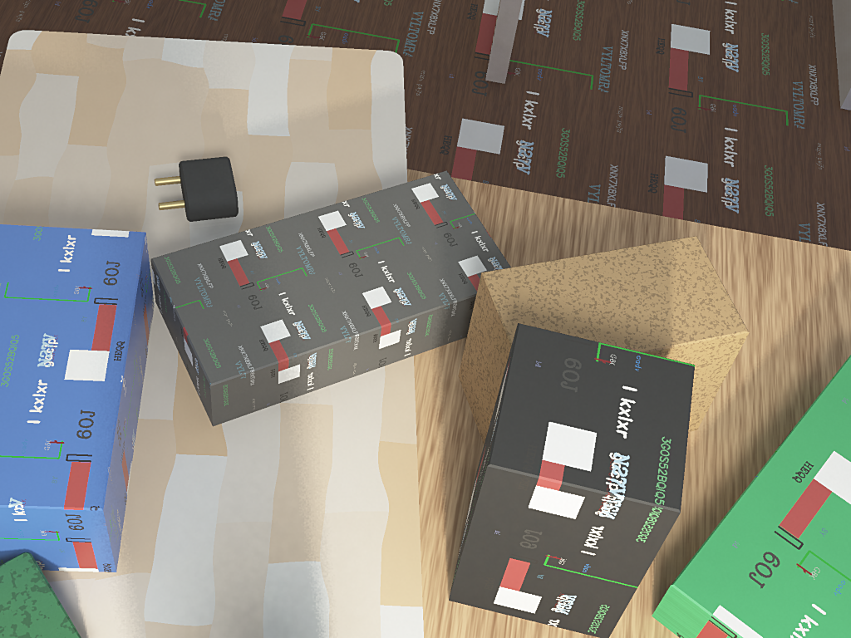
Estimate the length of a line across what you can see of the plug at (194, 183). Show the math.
True span ≈ 3.6 cm
Edge pixels: (192, 160), (199, 220)
Span in pixels = √((199 - 192)² + (220 - 160)²) = 60 px
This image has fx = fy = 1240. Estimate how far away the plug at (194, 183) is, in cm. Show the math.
Depth = focal length · true span / span in pixels = 1240 · 3.6 / 60 = 74.4 cm
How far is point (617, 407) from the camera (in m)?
0.52
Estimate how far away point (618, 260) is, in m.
0.61
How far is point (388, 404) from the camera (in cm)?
65.8
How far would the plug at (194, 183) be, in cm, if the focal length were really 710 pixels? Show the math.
Depth = focal length · true span / span in pixels = 710 · 3.6 / 60 = 42.6 cm
